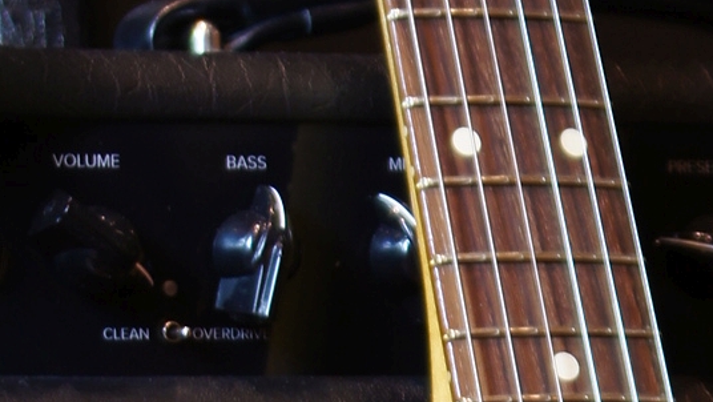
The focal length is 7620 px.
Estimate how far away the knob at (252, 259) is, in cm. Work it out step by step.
Edges: (261, 186), (260, 319)
Actual size ≈ 3.0 cm
Size in the image = √((261 − 260)² + (319 − 186)²) = 133 px
Depth = focal length × actual size ÷ size in the image = 7620 × 3.0 ÷ 133 = 171.9 cm
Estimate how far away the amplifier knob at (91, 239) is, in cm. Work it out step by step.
Edges: (29, 233), (152, 279)
Actual size ≈ 2.9 cm
Size in the image = √((152 − 29)² + (279 − 233)²) = 131 px
Depth = focal length × actual size ÷ size in the image = 7620 × 2.9 ÷ 131 = 168.7 cm
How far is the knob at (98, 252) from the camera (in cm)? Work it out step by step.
Edges: (28, 233), (154, 281)
Actual size ≈ 3.0 cm
Size in the image = √((154 − 28)² + (281 − 233)²) = 135 px
Depth = focal length × actual size ÷ size in the image = 7620 × 3.0 ÷ 135 = 169.3 cm
